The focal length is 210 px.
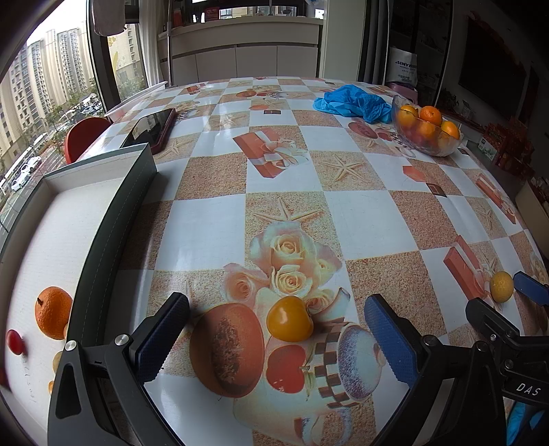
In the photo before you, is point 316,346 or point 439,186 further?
point 439,186

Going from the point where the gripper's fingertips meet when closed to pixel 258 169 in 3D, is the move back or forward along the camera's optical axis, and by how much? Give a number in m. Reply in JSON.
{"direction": "forward", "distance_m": 0.058}

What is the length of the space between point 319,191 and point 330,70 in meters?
1.47

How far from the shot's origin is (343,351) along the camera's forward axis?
0.10m

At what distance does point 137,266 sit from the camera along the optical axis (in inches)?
4.92

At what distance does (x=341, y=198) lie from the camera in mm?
167

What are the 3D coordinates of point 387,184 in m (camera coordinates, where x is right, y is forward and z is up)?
(0.106, 0.181, 0.049)

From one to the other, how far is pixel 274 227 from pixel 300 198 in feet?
0.12

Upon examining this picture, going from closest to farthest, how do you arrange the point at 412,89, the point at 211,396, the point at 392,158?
the point at 211,396 < the point at 392,158 < the point at 412,89

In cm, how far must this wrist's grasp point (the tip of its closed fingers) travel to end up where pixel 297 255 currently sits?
2.6

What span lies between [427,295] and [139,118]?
508mm

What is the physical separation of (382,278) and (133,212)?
0.20 meters

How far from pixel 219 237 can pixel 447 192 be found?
9.73 inches

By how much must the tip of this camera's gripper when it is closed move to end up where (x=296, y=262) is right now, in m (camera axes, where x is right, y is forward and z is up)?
(0.012, 0.000, 0.017)

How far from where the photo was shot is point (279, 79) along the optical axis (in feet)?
1.47

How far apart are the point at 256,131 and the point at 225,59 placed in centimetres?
140.9

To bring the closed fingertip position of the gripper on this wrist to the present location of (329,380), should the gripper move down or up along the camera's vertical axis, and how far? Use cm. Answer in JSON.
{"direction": "down", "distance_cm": 4.0}

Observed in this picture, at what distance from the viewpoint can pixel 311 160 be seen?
200 mm

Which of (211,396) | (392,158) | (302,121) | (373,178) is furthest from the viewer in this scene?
(302,121)

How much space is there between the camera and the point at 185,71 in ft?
3.50

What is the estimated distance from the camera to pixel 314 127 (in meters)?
0.25

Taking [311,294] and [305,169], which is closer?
[311,294]

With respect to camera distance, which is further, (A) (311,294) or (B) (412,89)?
(B) (412,89)

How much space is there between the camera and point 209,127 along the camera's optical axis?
253 millimetres

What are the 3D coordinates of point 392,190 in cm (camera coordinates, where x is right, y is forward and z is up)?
(10.9, 17.6, 4.2)

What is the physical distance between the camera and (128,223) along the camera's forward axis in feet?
0.46

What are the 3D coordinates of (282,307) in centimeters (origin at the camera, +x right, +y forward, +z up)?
(0.3, 9.5, -3.4)
